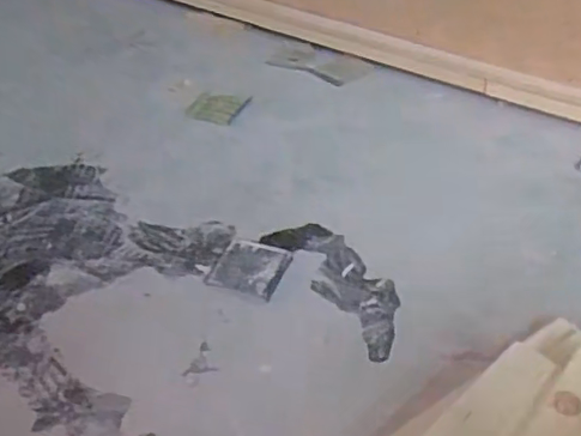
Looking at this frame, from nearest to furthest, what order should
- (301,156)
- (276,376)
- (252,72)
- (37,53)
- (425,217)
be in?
(276,376) → (425,217) → (301,156) → (252,72) → (37,53)

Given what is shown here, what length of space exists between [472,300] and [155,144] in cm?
73.0

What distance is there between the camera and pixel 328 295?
3.630 feet

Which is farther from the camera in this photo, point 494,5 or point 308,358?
point 494,5

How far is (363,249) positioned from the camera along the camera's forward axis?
1197mm

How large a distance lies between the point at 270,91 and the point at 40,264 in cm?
67.2

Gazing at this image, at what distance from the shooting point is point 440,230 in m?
1.220

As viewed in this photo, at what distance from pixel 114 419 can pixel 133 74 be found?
3.265 feet

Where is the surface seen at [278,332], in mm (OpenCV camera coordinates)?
(-19, 176, 1054)

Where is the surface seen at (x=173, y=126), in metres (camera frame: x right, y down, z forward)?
(-0.257, -0.201, 1.492)

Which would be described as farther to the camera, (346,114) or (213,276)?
(346,114)

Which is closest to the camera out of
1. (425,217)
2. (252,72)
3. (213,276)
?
(213,276)

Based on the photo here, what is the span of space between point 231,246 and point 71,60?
35.67 inches

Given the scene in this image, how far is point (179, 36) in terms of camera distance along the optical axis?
1834 mm

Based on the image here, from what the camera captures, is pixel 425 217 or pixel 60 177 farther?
pixel 60 177

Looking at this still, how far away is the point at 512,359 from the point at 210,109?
90.8 centimetres

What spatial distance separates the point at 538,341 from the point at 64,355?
2.253 feet

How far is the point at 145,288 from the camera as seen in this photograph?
3.652 ft

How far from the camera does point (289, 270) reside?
3.757 feet

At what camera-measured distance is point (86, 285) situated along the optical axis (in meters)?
1.134

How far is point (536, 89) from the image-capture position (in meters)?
1.406

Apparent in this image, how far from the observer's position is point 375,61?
1.589 m

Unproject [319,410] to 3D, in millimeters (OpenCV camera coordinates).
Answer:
(41, 272, 975)
